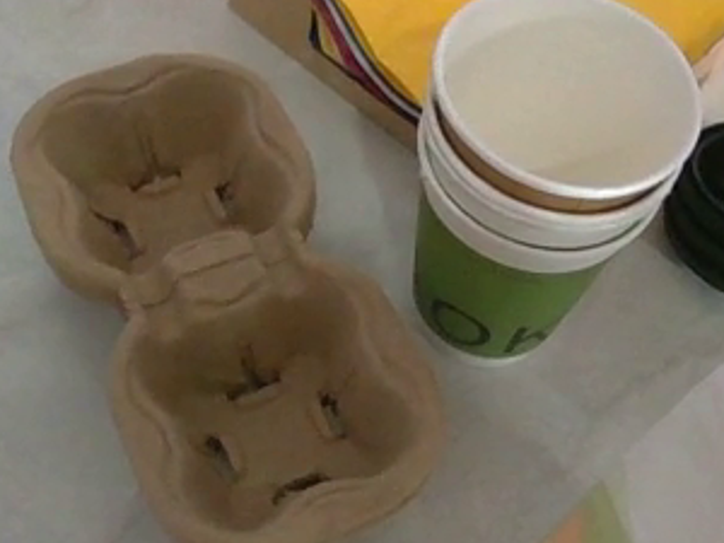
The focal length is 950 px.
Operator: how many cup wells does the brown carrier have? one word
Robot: Two
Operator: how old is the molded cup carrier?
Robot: Can't tell its age from a photo.
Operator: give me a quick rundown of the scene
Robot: A brown molded cup carrier sits on a pale surface on the left, with a stack of nested paper cups to its right, the outer one green. Behind them is something bright yellow, and a black object is partly cut off at the right edge.
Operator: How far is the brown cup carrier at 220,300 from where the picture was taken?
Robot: Estimated at 35.1 cm.
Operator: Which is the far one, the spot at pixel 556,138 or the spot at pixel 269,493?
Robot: The spot at pixel 269,493 is further.
